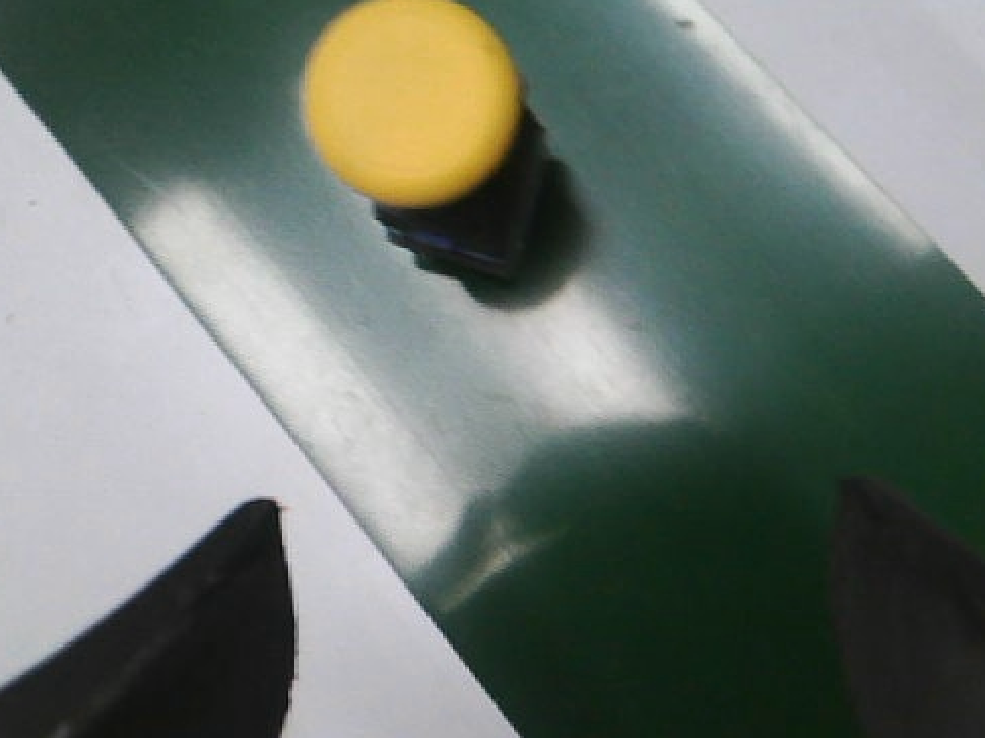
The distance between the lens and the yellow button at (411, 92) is 172 millimeters.
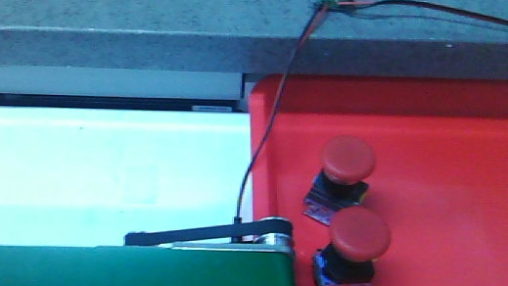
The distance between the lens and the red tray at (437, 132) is 441 millimeters.
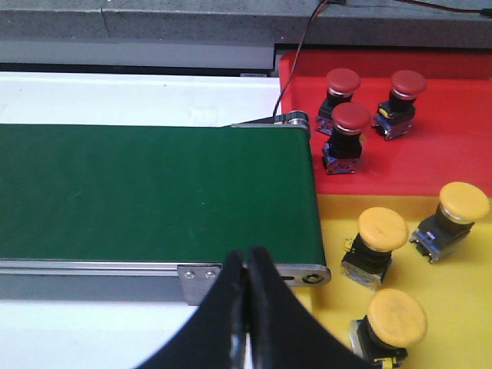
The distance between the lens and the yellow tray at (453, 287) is 340 millimeters.
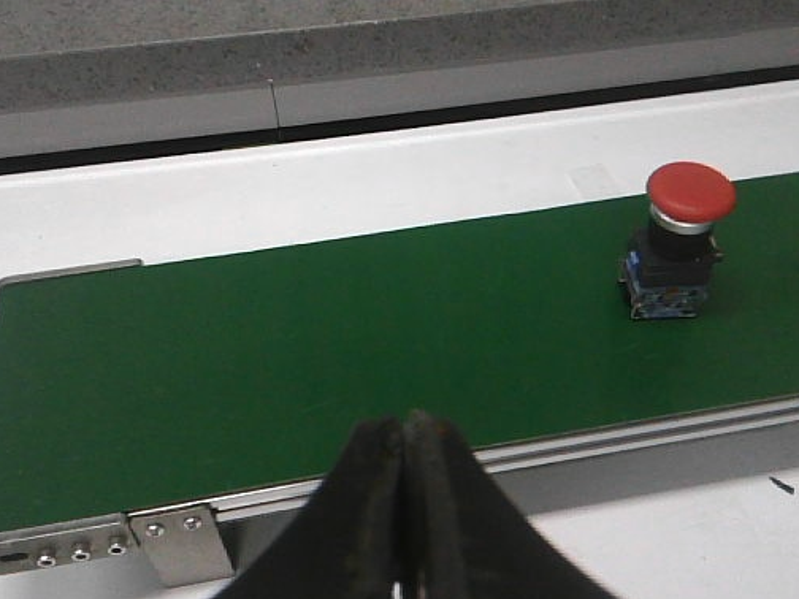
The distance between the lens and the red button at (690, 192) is 340 millimeters.
